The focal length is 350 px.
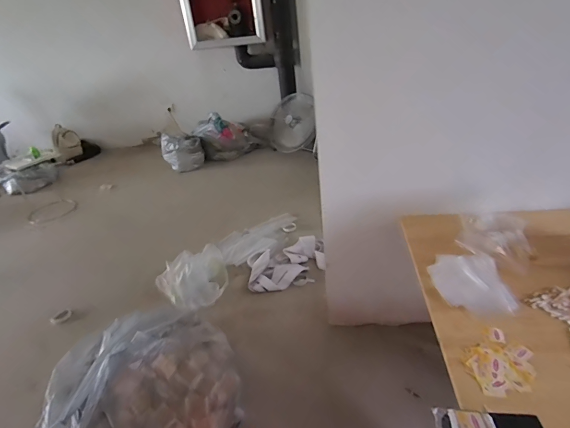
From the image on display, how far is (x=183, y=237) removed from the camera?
111.82 inches

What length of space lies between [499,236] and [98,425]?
135.3cm

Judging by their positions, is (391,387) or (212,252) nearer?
(391,387)

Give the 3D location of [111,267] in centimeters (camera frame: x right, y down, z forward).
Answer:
(-121.7, 37.9, 246.4)

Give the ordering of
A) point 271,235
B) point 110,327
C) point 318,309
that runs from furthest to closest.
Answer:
point 271,235
point 318,309
point 110,327

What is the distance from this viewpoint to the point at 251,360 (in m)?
1.363

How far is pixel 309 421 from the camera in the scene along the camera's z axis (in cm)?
117.6

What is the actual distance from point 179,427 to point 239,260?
0.974 metres

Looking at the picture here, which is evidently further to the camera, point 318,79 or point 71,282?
point 71,282

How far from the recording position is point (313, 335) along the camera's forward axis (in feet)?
4.782

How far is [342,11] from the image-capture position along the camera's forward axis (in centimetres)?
103.6

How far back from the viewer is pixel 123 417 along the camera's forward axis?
3.718 feet

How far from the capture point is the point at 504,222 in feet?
3.684

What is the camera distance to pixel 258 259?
6.369 feet

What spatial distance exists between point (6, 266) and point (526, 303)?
2787 mm

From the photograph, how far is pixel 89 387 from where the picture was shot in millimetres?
1105

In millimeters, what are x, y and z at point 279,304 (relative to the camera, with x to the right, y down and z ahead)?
(-26, 429, 1657)

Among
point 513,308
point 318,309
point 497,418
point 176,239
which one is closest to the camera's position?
point 497,418

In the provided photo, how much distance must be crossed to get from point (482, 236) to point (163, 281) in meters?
1.458

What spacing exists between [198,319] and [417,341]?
0.902 meters

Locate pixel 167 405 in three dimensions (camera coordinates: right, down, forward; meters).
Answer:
(-0.379, 0.618, 1.136)

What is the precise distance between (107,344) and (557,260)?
151.7 cm

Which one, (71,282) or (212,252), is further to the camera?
(71,282)
